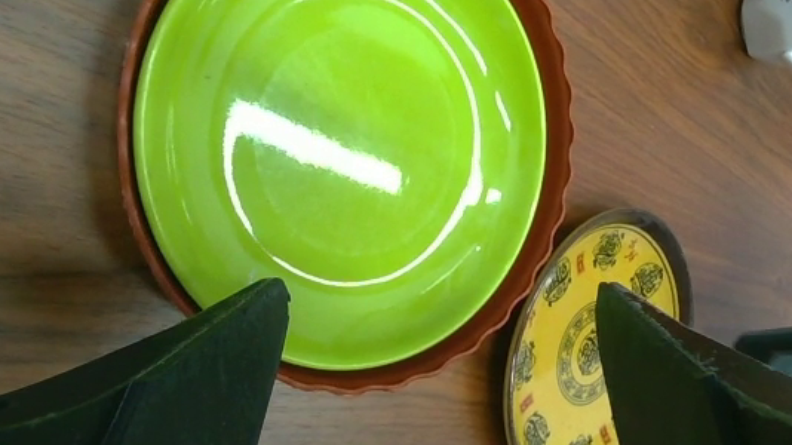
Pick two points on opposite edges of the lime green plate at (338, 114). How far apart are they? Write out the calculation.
Physical size ≈ 14.7 cm
Edges: (162, 17), (520, 246)
Size in the image = √((520 − 162)² + (246 − 17)²) = 425 px
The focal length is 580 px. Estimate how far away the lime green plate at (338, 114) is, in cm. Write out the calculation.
Distance from the camera = focal length × physical size / size in the image = 580 × 14.7 / 425 = 20.1 cm
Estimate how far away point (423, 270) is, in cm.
21.7
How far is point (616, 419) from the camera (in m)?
0.129
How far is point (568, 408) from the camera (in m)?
0.292
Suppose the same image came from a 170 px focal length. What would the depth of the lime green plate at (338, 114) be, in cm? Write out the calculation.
Distance from the camera = focal length × physical size / size in the image = 170 × 14.7 / 425 = 5.9 cm
